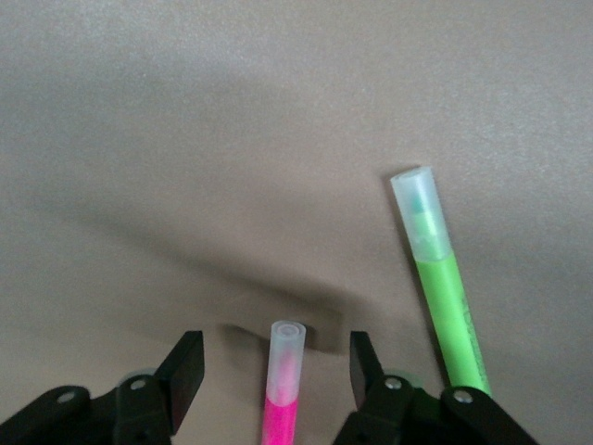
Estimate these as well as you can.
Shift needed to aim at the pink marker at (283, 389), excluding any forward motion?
right by 3mm, down by 13mm
